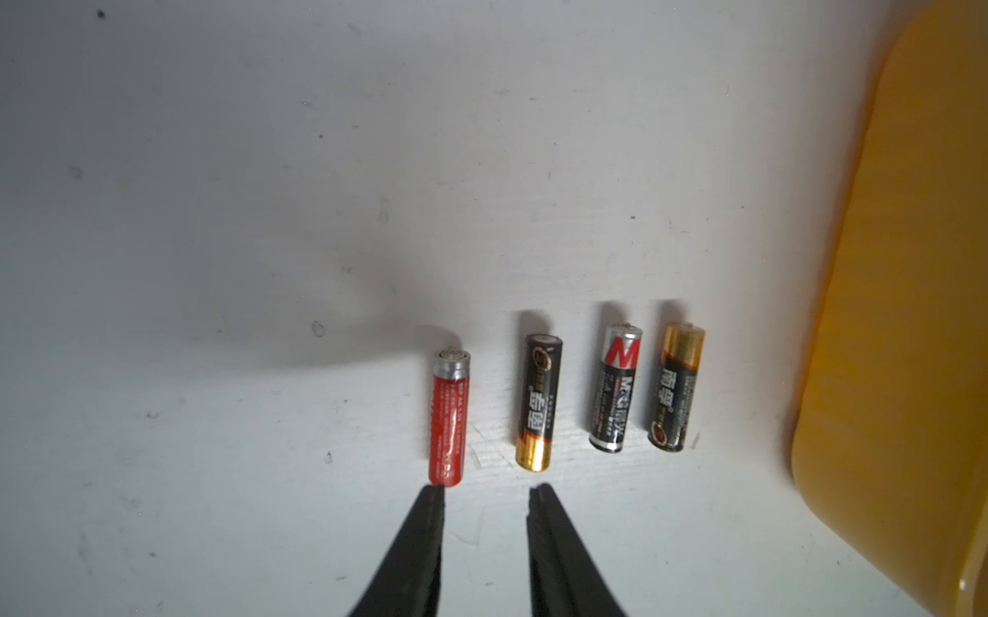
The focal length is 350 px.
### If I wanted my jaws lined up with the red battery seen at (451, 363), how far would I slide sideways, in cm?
1.4 centimetres left

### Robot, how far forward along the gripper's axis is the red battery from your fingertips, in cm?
3.9 centimetres

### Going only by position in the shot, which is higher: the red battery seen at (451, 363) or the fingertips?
the red battery seen at (451, 363)

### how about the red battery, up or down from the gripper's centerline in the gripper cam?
up

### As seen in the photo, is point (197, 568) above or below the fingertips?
below

